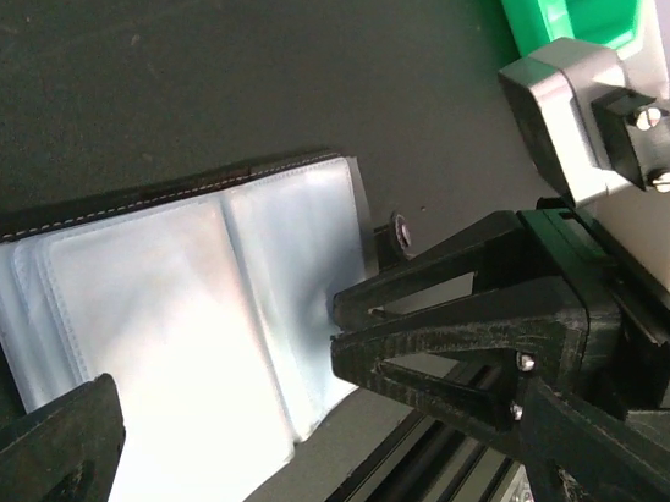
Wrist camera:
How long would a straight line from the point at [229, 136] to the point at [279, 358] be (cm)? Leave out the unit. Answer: 8.1
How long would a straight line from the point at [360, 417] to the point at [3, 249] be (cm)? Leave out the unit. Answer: 15.4
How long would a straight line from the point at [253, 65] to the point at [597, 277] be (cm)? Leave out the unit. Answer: 14.0
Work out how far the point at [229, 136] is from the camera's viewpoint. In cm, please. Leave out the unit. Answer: 17.0
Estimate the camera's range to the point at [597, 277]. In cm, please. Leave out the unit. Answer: 14.7
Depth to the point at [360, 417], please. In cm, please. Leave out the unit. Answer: 21.2
